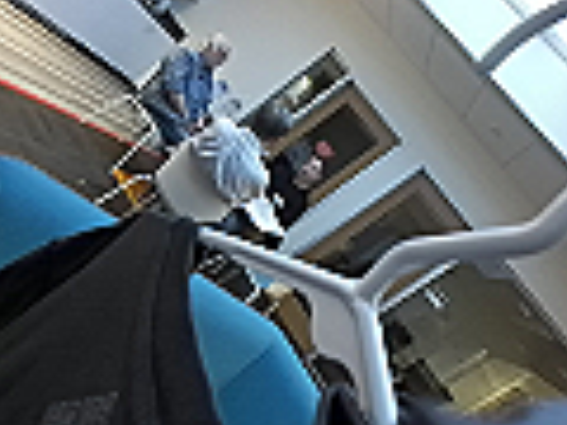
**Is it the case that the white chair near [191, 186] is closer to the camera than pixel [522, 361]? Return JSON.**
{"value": true}

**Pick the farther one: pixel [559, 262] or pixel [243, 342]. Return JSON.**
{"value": "pixel [559, 262]"}

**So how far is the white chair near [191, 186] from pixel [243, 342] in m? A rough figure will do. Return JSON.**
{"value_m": 1.2}

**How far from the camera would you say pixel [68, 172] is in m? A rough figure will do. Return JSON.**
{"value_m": 2.7}

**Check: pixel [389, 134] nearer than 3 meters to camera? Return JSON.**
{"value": false}

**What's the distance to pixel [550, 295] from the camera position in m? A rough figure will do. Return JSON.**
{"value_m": 3.8}

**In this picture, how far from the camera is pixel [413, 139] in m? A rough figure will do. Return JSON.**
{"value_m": 4.3}

